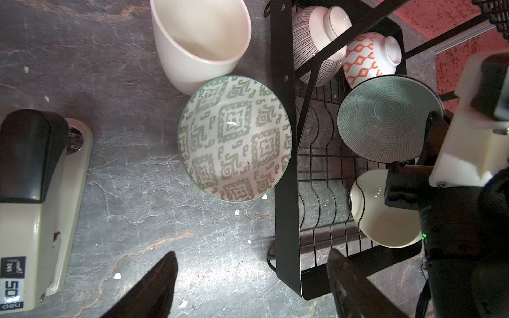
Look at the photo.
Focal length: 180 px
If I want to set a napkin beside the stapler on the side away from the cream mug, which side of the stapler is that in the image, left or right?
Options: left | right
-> left
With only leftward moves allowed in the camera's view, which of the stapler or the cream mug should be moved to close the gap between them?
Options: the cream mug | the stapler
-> the cream mug
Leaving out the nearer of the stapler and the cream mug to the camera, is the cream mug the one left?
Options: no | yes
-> yes
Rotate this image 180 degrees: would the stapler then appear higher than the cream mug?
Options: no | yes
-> yes
